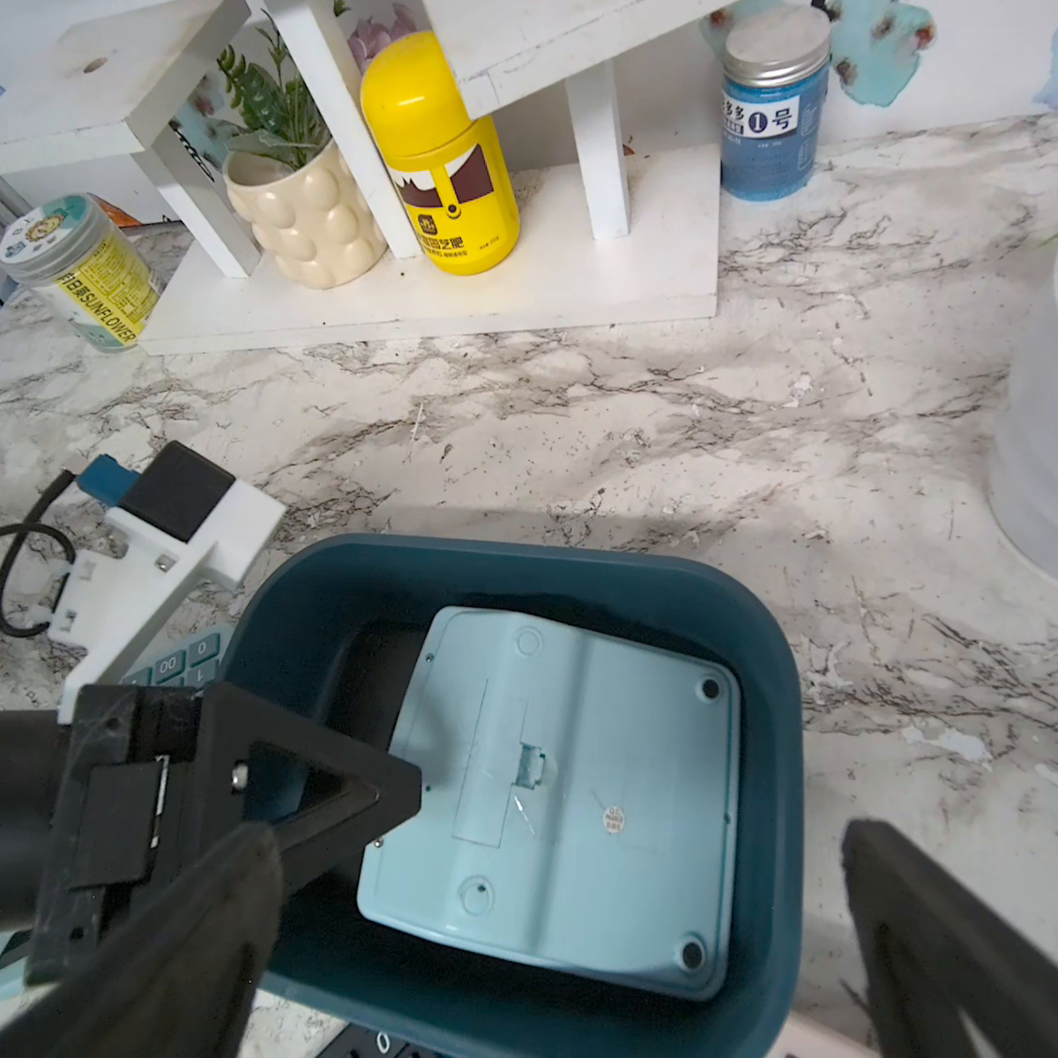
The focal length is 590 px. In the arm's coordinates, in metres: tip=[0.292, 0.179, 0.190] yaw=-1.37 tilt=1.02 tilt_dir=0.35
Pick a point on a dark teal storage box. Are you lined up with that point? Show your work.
Dark teal storage box: pixel (468, 1004)
Where the gripper would land, going straight down: (639, 890)
Offset right in the picture ≈ -0.063 m
Offset up in the picture ≈ -0.034 m
Picture right, in the arm's axes = (cos(yaw), sin(yaw)) = (cos(-1.37), sin(-1.37)) = (0.199, -0.980)
Picture up, in the arm's axes = (-sin(yaw), cos(yaw)) = (0.980, 0.199)
Move = offset right · picture right + offset up · picture up = -0.063 · (0.199, -0.980) + (-0.034) · (0.980, 0.199) = (-0.046, 0.055) m
Goal = tip + move = (0.292, 0.179) + (-0.046, 0.055) = (0.246, 0.234) m
Length of the move = √((-0.046)² + 0.055²) = 0.072 m
Lined up (within 0.02 m)? 0.072 ≥ 0.02, so no
